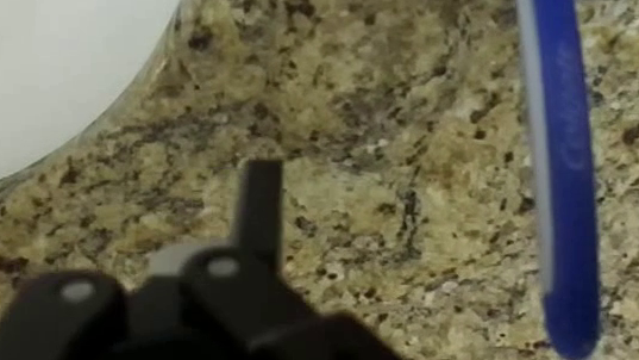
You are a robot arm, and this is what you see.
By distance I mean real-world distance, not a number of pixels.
Operator: How far would I have to move to get from pixel 487,357 to pixel 130,67 in a straight line?
Robot: 20.2 cm
Operator: How far would I have to move to get from pixel 110,254 to pixel 378,194 in a straight line?
Robot: 10.9 cm
Operator: How far would I have to move to get from pixel 71,264 to pixel 345,86 in a straight line?
Robot: 13.2 cm
Operator: camera-to-pixel 487,357 minus camera-to-pixel 345,86?
Robot: 8.3 cm
Operator: Is pixel 102,8 less than 71 cm out from the lens?
Robot: yes
Operator: Please tell me the depth of pixel 378,194 as seen from the camera.
Robot: 34.1 cm
Operator: From this vantage point, how far off is pixel 130,67?
Robot: 32.1 cm
Operator: Tell me if pixel 110,254 is beyond 80 cm from the camera.
Robot: no
